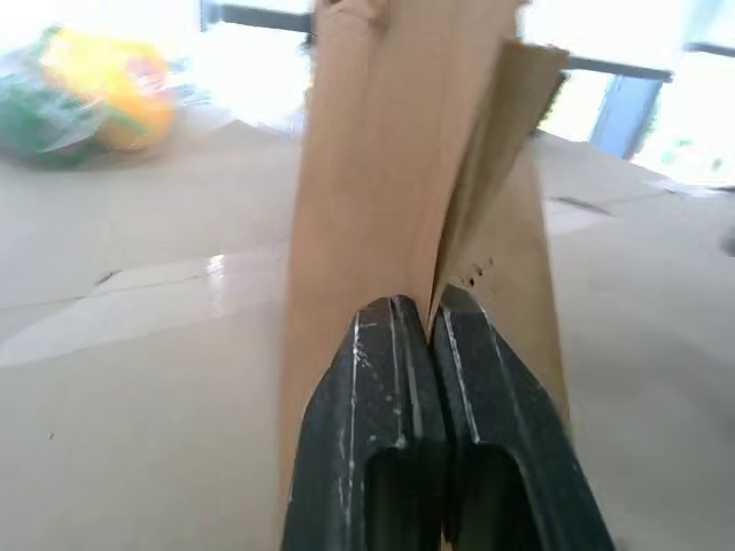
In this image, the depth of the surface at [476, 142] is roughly 71 mm.
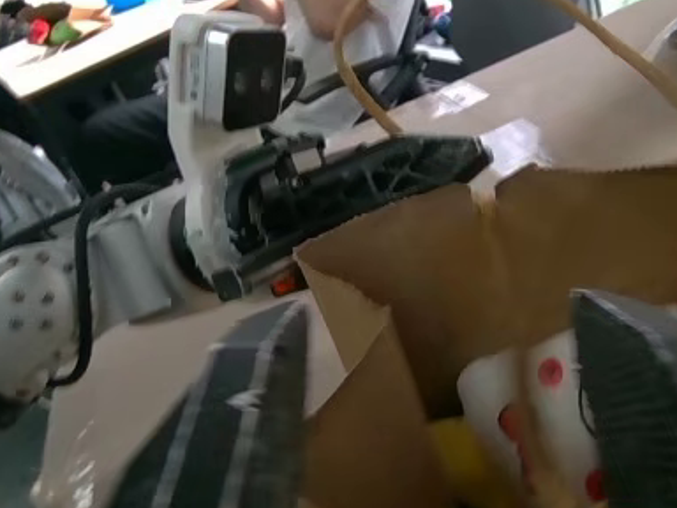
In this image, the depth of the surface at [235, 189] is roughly 281 mm.
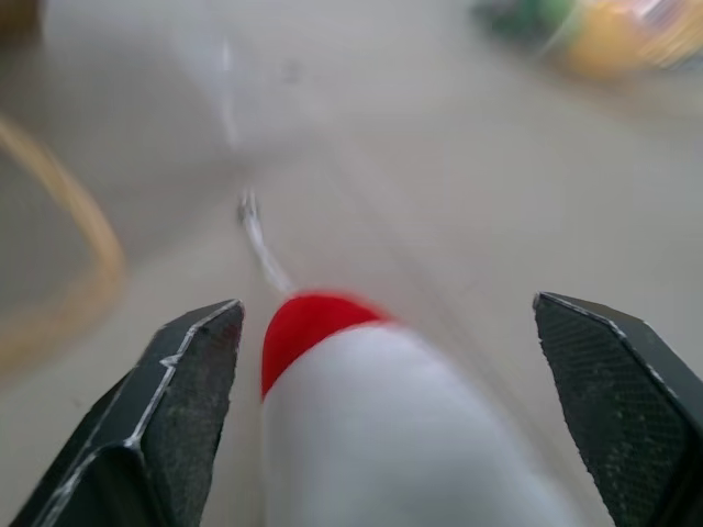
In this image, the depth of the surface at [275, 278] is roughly 155 mm.
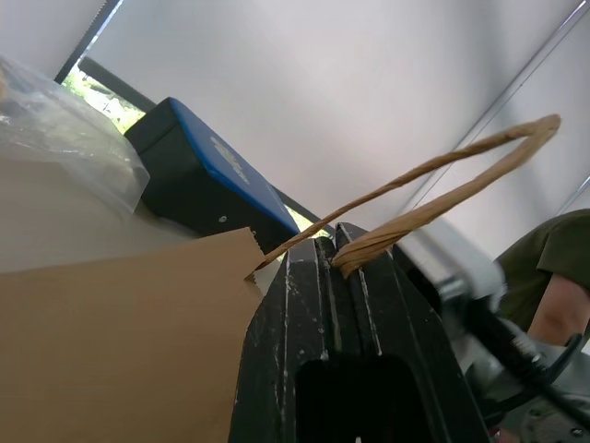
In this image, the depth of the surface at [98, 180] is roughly 472 mm.
